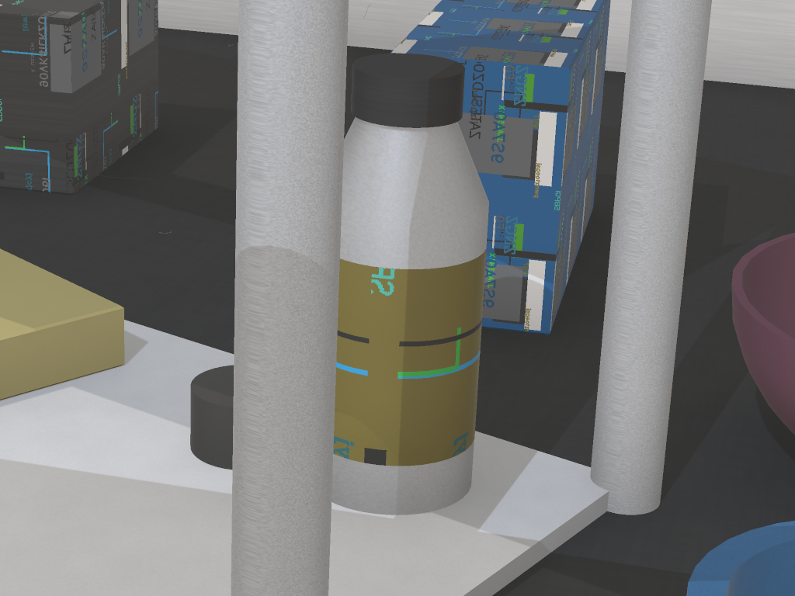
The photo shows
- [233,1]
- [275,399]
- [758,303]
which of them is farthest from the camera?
[233,1]

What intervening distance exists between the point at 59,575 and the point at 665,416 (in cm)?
17.6

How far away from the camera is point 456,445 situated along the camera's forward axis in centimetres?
50.6

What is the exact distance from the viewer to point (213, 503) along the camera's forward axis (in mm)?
507

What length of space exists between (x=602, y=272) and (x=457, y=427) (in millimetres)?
234

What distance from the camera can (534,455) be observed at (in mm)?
546

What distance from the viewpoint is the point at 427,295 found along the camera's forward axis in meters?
0.48

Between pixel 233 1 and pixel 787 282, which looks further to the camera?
pixel 233 1

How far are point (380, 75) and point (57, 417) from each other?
0.526 feet

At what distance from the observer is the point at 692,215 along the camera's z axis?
802mm

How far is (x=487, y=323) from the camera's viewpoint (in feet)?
2.17

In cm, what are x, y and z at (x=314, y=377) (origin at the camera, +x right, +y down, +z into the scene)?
(-1.7, 1.6, 36.6)

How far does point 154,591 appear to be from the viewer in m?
0.46

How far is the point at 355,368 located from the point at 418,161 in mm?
59

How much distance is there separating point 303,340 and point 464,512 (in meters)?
0.16

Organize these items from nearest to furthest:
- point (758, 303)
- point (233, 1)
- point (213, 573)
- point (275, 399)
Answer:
point (275, 399), point (213, 573), point (758, 303), point (233, 1)

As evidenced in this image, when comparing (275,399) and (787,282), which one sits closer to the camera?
(275,399)

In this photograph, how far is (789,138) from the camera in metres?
0.94

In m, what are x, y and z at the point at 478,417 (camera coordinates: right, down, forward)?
(0.026, 0.038, 0.586)

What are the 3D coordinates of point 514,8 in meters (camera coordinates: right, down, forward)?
(0.046, -0.114, 0.719)

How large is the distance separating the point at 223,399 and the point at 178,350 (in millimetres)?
90

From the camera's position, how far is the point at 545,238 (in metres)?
0.65
